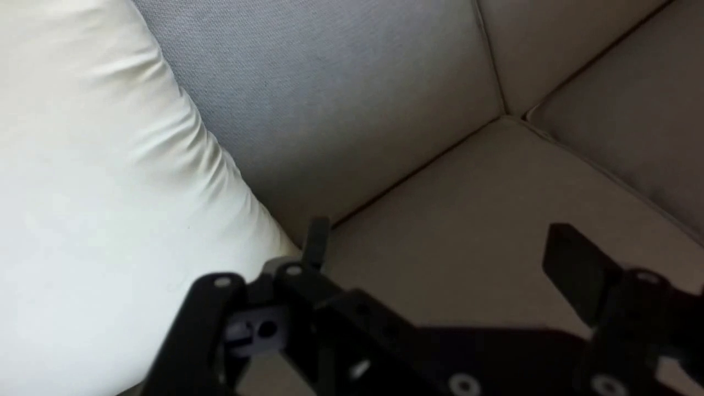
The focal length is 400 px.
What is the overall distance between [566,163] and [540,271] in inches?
5.81

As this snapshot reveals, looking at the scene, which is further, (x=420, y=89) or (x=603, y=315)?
(x=420, y=89)

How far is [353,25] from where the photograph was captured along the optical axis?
0.372 metres

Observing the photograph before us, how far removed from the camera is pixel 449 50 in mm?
435

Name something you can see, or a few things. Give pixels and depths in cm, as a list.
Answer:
- white cushion (104, 192): 28.9 cm

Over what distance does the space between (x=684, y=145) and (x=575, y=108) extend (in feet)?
0.418

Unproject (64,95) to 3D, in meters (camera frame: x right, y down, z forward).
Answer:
(-0.183, -0.065, 0.255)

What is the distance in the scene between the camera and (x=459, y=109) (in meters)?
0.482

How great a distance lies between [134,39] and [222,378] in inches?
10.29

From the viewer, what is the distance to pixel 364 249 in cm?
45.5

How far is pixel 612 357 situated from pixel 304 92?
34.7cm

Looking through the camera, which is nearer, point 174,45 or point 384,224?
point 174,45

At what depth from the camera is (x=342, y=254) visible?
459mm

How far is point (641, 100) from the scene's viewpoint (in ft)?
1.586

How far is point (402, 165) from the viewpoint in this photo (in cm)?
48.3

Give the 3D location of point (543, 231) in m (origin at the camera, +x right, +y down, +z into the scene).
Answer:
(0.189, 0.032, 0.404)

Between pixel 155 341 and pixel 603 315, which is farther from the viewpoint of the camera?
pixel 155 341

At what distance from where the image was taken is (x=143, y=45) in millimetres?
273
